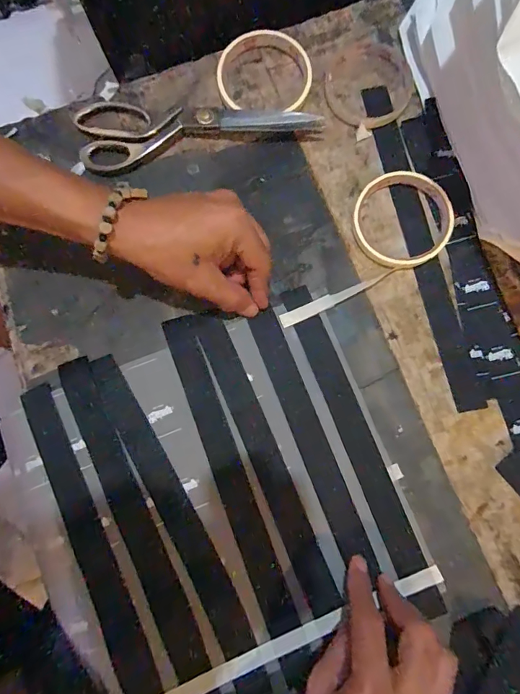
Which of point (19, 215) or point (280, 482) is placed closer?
point (19, 215)

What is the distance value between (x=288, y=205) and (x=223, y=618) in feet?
1.14

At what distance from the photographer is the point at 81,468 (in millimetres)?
330

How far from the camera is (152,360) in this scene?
0.35 m

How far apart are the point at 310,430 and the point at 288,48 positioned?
0.36m

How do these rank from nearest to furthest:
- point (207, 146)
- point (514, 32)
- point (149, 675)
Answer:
point (514, 32)
point (149, 675)
point (207, 146)

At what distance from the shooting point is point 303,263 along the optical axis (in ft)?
1.19

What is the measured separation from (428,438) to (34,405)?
32.8cm

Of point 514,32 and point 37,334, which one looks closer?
point 514,32

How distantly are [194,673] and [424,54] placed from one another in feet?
1.82

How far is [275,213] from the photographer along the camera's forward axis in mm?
366

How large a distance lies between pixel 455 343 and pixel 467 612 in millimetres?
210

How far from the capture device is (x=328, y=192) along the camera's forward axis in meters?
0.37

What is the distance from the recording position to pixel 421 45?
1.181ft

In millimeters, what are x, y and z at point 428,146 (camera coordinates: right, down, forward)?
(159, -190, 367)

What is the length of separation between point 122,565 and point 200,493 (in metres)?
0.08

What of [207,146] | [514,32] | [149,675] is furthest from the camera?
[207,146]

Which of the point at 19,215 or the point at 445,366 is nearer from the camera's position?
the point at 19,215

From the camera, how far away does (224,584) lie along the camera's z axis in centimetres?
33.1

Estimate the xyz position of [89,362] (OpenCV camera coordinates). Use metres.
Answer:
(-0.145, 0.011, 0.347)

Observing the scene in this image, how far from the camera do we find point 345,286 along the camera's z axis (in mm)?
360

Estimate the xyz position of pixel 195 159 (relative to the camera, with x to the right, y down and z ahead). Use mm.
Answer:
(-61, -178, 369)

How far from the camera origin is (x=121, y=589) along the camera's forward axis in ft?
1.07
